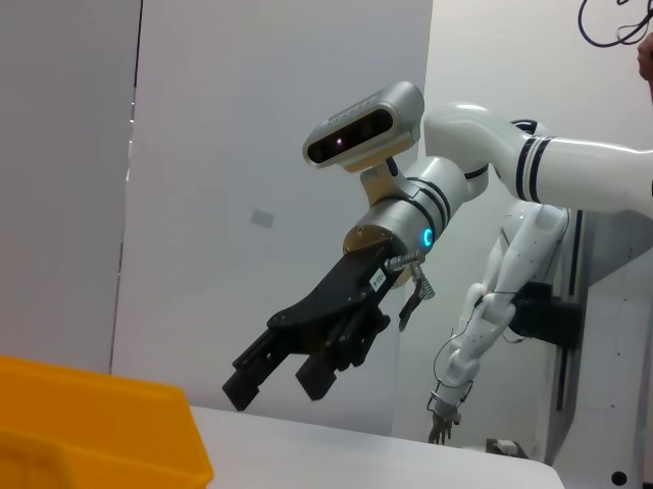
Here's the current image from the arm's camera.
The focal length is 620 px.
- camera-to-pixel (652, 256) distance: 6.3 feet
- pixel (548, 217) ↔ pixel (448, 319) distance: 2.7 feet
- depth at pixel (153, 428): 1.6 feet
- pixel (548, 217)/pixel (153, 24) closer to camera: Pixel (153, 24)
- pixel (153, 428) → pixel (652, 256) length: 6.0 feet
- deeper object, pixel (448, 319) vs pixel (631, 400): Pixel (448, 319)
